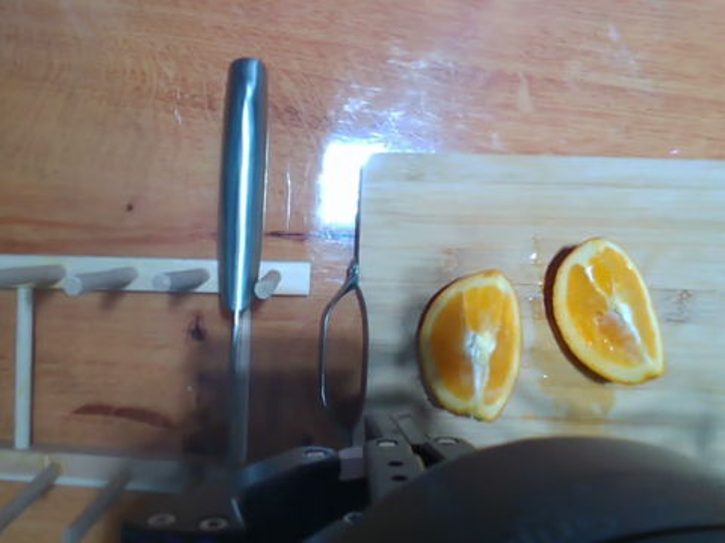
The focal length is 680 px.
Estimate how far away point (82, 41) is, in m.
0.417
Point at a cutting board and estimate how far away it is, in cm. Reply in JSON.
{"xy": [465, 213], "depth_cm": 39.0}
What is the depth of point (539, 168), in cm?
38.7
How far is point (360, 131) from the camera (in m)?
0.409
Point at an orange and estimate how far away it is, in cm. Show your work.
Location: (468, 334)
Edges: (466, 278), (474, 416)
Size in pixels = √((474 - 466)² + (416 - 278)²) = 138 px
True size ≈ 7.3 cm
Depth = focal length × true size / size in pixels = 680 × 7.3 / 138 = 36.0 cm
